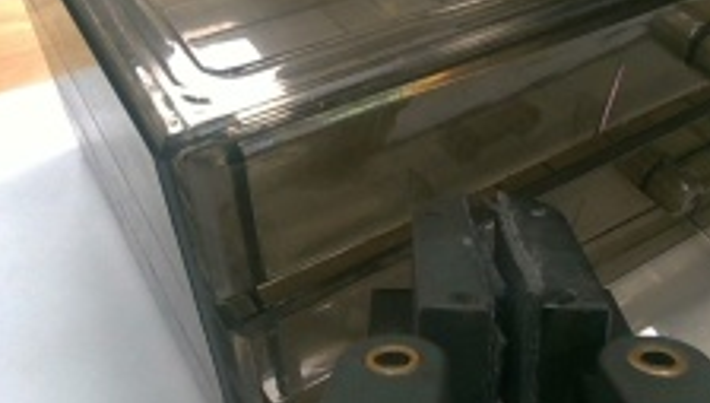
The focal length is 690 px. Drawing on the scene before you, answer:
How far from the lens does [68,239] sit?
20.9cm

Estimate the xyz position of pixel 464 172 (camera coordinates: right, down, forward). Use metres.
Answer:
(0.016, -0.004, 0.101)

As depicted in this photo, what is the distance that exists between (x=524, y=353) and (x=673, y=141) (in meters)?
0.091

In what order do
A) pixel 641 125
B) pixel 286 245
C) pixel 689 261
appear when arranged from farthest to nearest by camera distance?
1. pixel 689 261
2. pixel 641 125
3. pixel 286 245

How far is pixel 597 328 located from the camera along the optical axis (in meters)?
0.076

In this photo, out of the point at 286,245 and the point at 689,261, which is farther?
the point at 689,261

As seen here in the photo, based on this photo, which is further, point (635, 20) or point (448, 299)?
point (635, 20)

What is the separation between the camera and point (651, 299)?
191 millimetres

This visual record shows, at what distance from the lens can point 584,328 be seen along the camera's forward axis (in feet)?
0.250

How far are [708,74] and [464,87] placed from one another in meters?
0.059

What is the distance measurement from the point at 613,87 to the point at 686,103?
0.028 meters

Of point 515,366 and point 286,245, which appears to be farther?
point 286,245

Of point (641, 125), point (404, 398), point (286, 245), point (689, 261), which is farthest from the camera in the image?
point (689, 261)

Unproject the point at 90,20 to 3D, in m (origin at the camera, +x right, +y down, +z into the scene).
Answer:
(-0.037, -0.026, 0.103)

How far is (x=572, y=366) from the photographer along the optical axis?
0.077 meters

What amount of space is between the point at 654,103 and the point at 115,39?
100mm

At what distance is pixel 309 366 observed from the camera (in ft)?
0.372

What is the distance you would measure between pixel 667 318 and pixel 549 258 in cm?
12.2

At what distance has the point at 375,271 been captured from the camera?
103 millimetres

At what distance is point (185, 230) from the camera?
0.306 ft

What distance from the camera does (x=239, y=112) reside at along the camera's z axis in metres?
0.088

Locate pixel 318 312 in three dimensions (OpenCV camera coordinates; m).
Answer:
(-0.006, 0.019, 0.119)

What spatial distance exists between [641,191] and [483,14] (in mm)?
74
